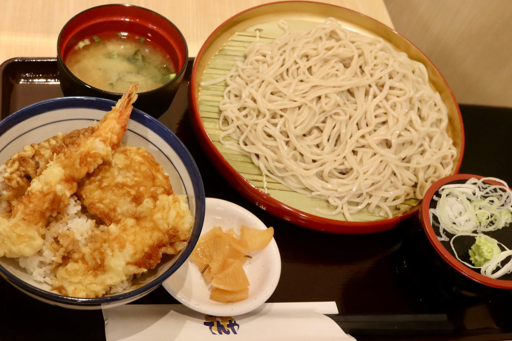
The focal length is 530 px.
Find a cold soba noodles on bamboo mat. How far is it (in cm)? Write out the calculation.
Position in the image: (338, 118)
Edges: (201, 83), (453, 163)
Span in the image = √((453 − 201)² + (163 − 83)²) = 264 px
Actual span ≈ 24.5 cm
Distance from the camera = focal length × actual span ÷ span in the image = 530 × 24.5 ÷ 264 = 49.2 cm
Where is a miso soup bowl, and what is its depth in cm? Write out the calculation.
Position in the image: (128, 25)
Edges: (59, 34), (185, 65)
Span in the image = √((185 − 59)² + (65 − 34)²) = 130 px
Actual span ≈ 10.4 cm
Distance from the camera = focal length × actual span ÷ span in the image = 530 × 10.4 ÷ 130 = 42.4 cm
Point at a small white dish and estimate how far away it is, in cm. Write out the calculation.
Position in the image: (253, 267)
Edges: (201, 311), (256, 217)
Span in the image = √((256 − 201)² + (311 − 217)²) = 109 px
Actual span ≈ 7.9 cm
Distance from the camera = focal length × actual span ÷ span in the image = 530 × 7.9 ÷ 109 = 38.4 cm
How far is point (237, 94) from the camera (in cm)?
49.5
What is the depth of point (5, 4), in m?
0.517
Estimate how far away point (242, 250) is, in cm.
39.1
